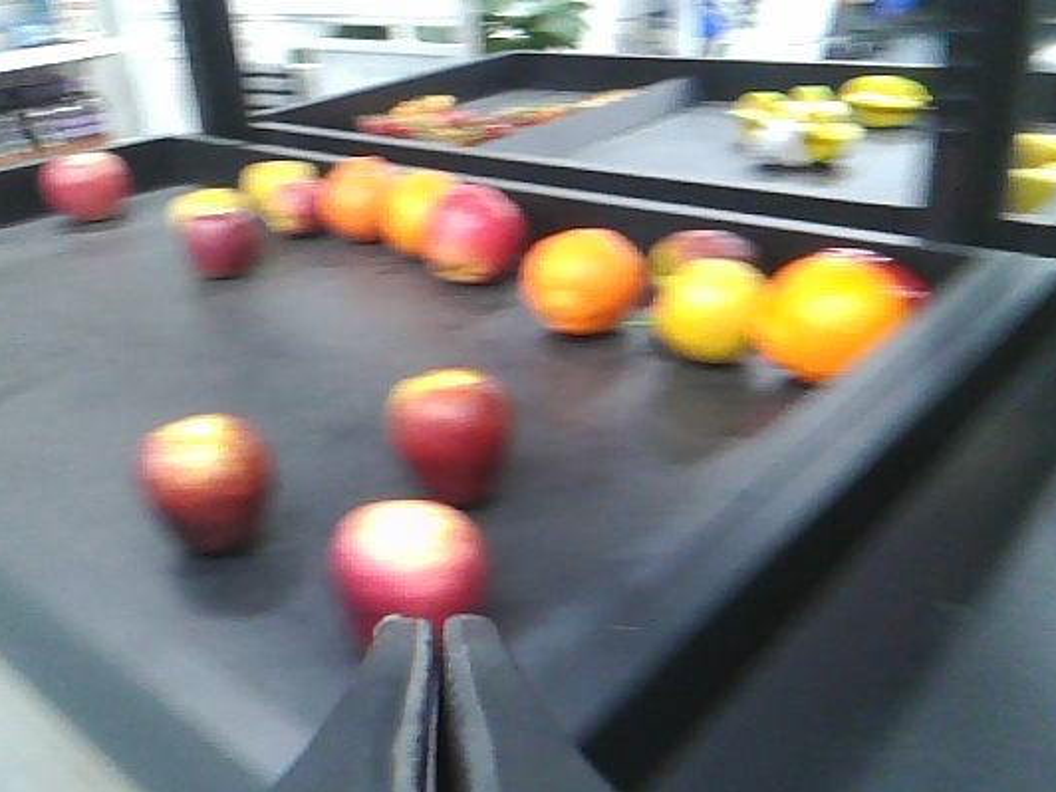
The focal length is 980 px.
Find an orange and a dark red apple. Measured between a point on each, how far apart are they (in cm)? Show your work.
Orange: pixel (582, 276), depth ≈ 83.1 cm
Dark red apple: pixel (449, 417), depth ≈ 59.5 cm
Gap in the image plane ≈ 17.2 cm
Depth gap = 83.1 - 59.5 = 23.6 cm
Total distance = sqrt(gap in the image plane^2 + depth gap^2) = sqrt(17.2^2 + 23.6^2) = 29.2 cm
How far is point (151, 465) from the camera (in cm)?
56.2
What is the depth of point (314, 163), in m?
1.28
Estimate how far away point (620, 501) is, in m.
0.63
